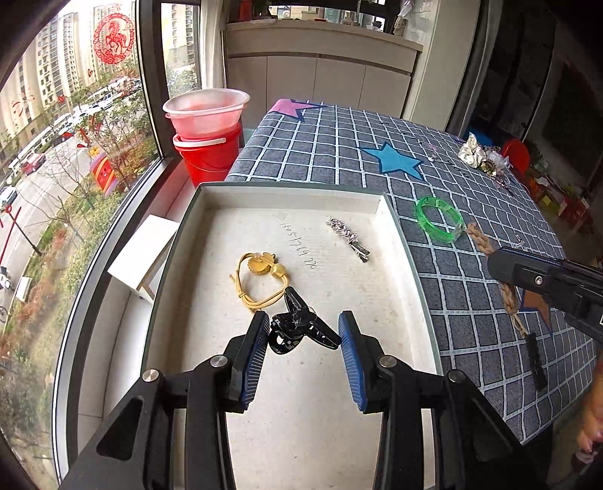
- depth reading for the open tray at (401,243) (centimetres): 21
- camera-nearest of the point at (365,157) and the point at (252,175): point at (252,175)
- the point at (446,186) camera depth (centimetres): 34
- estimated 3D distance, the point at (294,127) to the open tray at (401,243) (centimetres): 34
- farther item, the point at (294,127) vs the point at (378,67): point at (378,67)
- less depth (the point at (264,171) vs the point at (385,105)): point at (264,171)
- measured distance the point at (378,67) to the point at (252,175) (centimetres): 130
